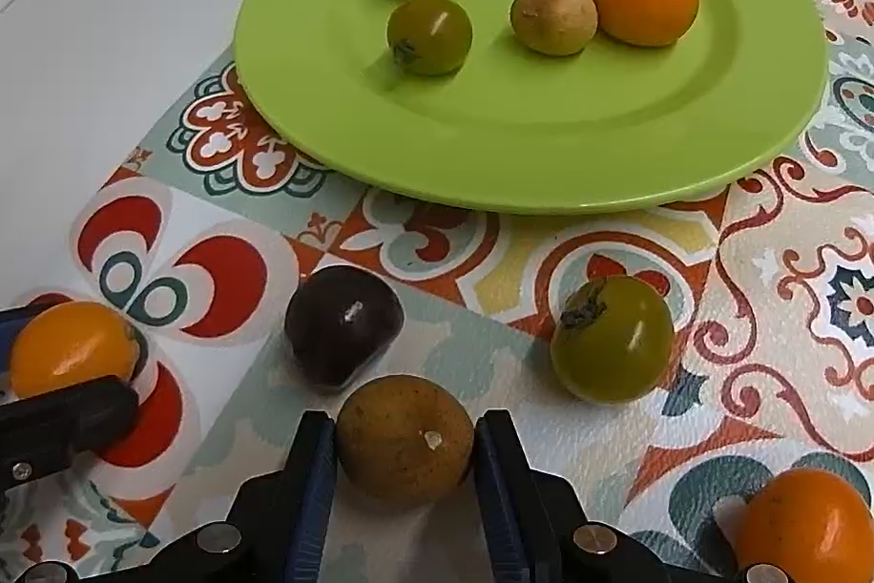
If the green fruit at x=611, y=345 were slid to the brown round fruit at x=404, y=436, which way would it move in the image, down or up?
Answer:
down
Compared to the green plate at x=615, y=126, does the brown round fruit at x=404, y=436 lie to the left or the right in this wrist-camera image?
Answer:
left
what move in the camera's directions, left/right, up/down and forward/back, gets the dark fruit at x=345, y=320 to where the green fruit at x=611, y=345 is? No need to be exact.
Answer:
right: 6 centimetres, down: 0 centimetres, back: 2 centimetres
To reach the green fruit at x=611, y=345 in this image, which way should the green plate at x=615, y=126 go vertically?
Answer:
down
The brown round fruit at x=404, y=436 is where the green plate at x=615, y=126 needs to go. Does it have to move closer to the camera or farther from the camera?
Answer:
closer
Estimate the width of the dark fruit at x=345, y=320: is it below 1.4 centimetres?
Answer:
no
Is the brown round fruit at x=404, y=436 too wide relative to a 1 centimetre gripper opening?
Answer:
yes
